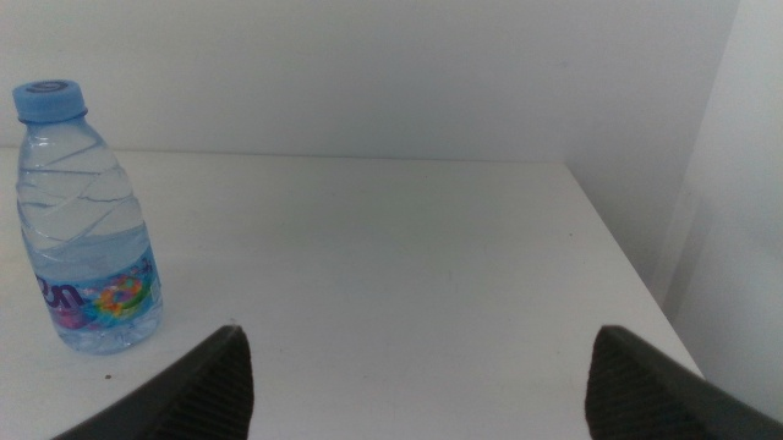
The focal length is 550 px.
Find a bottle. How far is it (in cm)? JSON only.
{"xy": [86, 237], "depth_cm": 31.1}
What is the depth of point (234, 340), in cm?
10.7
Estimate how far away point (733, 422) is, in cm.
7.8
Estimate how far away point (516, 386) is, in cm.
33.8
